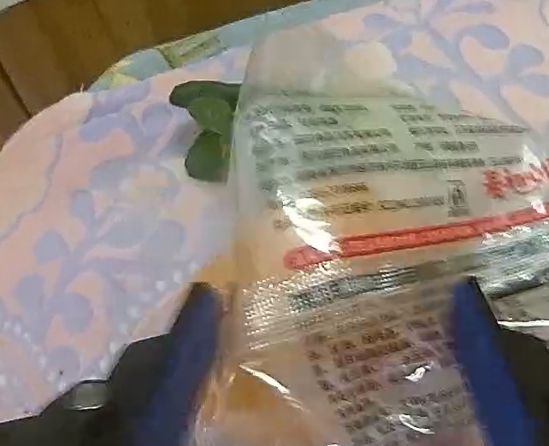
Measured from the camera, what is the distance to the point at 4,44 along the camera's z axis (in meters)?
0.327

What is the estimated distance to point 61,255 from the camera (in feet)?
0.687

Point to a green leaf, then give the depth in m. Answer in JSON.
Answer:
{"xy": [206, 120], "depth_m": 0.194}

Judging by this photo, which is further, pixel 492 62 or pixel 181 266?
pixel 492 62

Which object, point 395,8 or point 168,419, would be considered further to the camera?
point 395,8

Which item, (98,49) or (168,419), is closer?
(168,419)

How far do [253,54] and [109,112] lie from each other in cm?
7.8

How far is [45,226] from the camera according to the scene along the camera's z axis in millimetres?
221

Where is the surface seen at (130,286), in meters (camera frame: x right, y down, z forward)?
(-0.054, 0.024, 0.192)

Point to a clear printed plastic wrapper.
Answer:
[407, 214]

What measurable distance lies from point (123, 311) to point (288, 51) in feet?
0.489

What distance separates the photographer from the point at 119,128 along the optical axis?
0.242 metres

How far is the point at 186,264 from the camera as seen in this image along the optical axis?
19.1cm

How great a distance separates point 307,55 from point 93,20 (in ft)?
0.559

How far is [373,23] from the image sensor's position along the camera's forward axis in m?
0.252

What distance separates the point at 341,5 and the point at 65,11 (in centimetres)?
18.7

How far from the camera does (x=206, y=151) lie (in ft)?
0.696

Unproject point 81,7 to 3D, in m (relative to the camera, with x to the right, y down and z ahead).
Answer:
(-0.134, -0.140, 0.316)

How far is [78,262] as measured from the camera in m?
0.205
